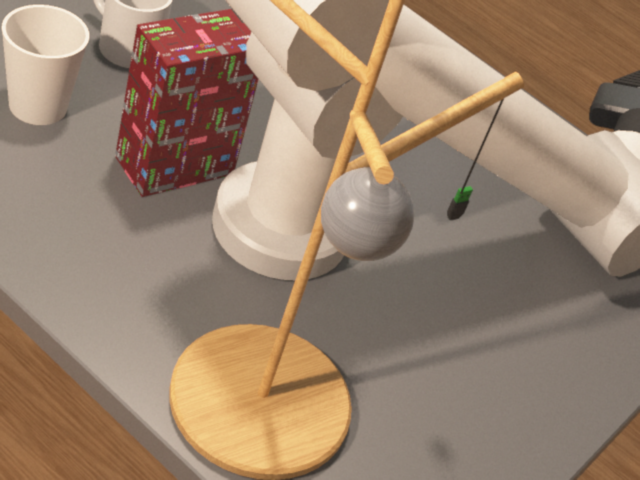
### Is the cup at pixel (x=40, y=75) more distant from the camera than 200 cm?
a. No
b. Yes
a

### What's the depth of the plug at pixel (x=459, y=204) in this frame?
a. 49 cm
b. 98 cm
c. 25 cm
b

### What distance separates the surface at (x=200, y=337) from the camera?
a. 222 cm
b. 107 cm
b

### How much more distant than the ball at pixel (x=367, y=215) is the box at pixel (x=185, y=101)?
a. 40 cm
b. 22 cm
a

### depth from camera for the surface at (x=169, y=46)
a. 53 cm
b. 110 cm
b

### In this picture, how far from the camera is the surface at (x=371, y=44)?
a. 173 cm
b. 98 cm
b

